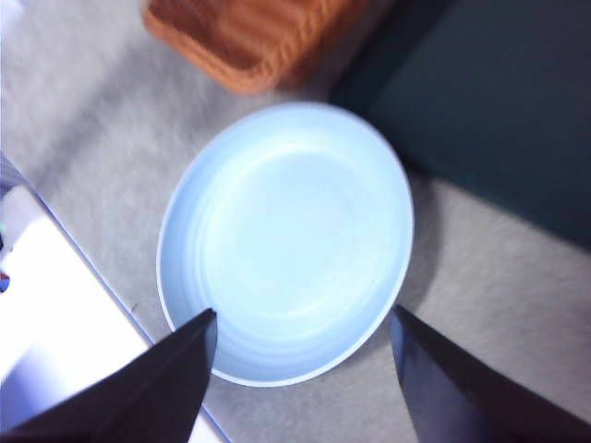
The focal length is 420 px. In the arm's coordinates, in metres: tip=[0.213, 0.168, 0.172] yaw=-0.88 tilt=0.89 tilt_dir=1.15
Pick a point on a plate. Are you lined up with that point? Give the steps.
Plate: at (285, 239)
Going straight down, the gripper lands at: (422, 359)
Offset right in the picture: about -0.091 m
Offset up in the picture: about 0.087 m
Picture right, in the arm's axes = (cos(yaw), sin(yaw)) = (cos(-0.88), sin(-0.88)) = (0.637, -0.771)
Picture up, in the arm's axes = (-sin(yaw), cos(yaw)) = (0.771, 0.637)
Move = offset right * picture right + offset up * picture up = -0.091 * (0.637, -0.771) + 0.087 * (0.771, 0.637) = (0.009, 0.126) m
New position = tip + move = (0.213, 0.168) + (0.009, 0.126) = (0.222, 0.294) m
Length of the move = sqrt(0.009^2 + 0.126^2) = 0.126 m
Lined up (within 0.02 m)? 0.126 >= 0.02, so no
